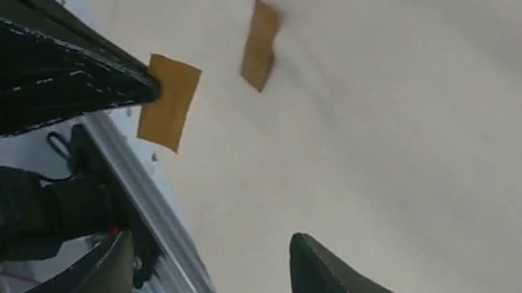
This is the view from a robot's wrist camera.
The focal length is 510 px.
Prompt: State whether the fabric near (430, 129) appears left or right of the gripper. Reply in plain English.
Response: Horizontally, the fabric near (430, 129) is offset from the gripper to the right.

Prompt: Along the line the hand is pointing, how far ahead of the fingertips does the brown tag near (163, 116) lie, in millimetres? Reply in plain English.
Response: Along where the gripper points, the separation between its tips and the brown tag near (163, 116) is 105 mm.

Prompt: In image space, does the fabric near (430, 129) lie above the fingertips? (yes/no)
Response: Yes.

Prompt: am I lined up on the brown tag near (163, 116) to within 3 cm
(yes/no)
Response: no

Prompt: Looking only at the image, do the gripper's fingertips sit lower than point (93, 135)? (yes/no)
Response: Yes.

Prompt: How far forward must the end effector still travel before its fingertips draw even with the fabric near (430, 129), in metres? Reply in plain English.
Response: Projected onto the approach axis, the distance from the fingertips to the fabric near (430, 129) comes to 0.095 m.

